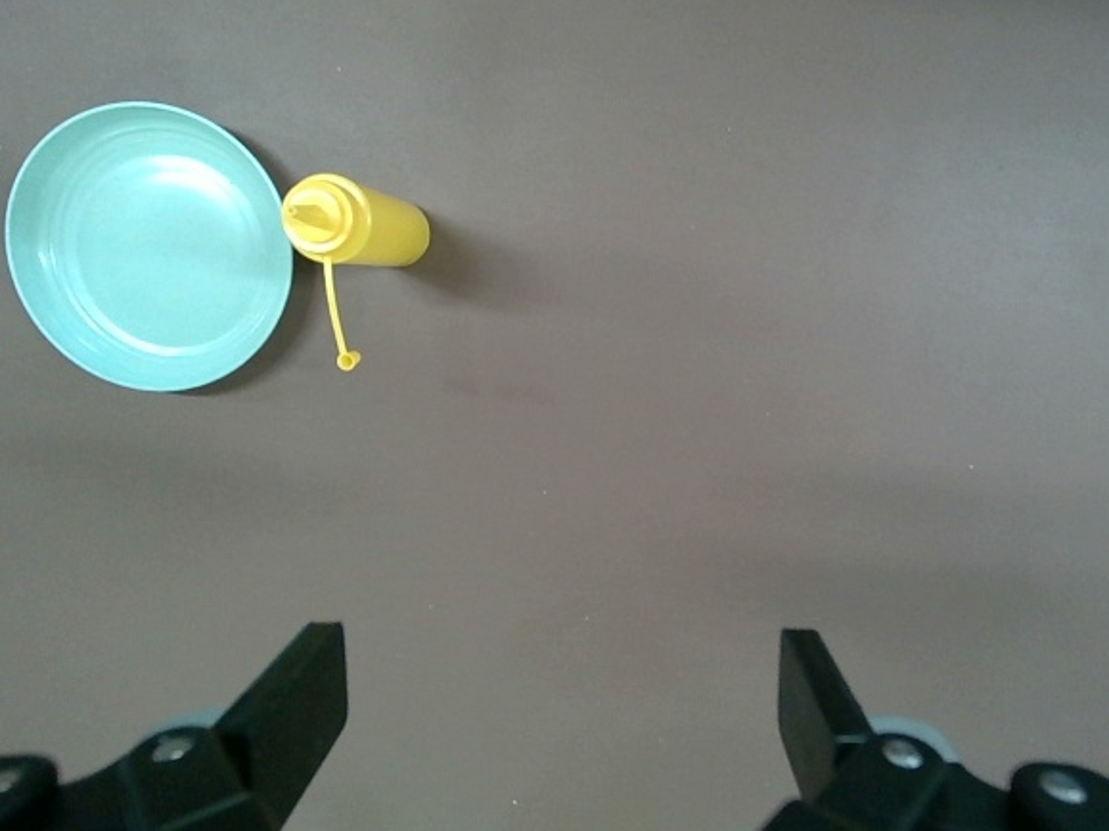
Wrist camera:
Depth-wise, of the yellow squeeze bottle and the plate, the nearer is the yellow squeeze bottle.
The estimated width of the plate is 199mm.
